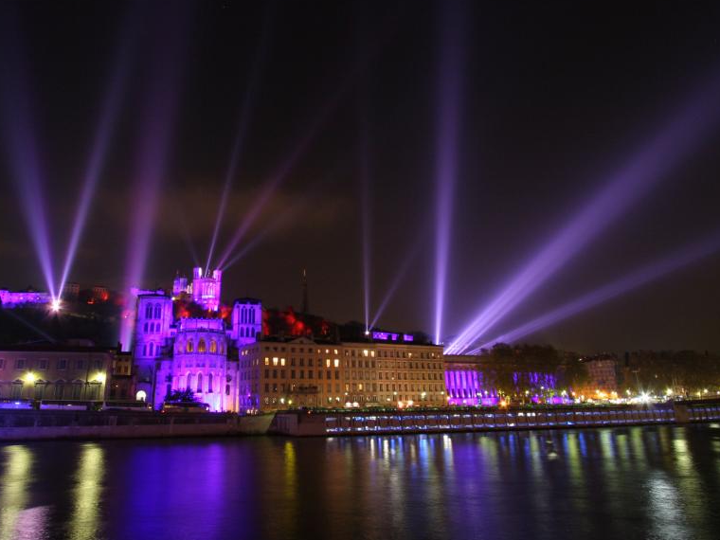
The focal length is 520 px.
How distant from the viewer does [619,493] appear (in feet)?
93.7

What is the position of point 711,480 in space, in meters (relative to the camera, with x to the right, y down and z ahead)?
(21.16, 12.88, 33.34)

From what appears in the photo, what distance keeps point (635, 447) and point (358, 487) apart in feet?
133

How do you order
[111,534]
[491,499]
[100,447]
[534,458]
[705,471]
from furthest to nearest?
[100,447]
[534,458]
[705,471]
[491,499]
[111,534]

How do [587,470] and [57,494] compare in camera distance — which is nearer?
[57,494]

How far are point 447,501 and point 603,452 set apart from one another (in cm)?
3362

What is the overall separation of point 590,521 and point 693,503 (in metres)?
7.71

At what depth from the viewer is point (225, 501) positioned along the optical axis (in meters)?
25.3

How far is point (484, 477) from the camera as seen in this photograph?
34721 millimetres

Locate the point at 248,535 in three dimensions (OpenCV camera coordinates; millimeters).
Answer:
(-4164, 9849, 18735)

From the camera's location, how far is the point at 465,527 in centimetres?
2040

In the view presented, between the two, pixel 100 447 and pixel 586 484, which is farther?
pixel 100 447

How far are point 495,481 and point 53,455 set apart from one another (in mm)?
40845

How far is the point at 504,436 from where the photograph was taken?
268 ft

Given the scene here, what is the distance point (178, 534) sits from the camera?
1863cm

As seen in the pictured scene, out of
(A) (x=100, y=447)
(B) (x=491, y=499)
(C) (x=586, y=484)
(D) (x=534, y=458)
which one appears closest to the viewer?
(B) (x=491, y=499)

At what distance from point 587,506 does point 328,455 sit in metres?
30.0

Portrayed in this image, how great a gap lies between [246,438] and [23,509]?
187 ft

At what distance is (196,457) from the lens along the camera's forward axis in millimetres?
47077

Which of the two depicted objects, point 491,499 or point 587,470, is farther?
point 587,470

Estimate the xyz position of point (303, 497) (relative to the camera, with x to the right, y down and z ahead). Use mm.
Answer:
(-3025, 11929, 26706)

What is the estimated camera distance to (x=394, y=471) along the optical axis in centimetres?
3751

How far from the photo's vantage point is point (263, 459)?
1787 inches
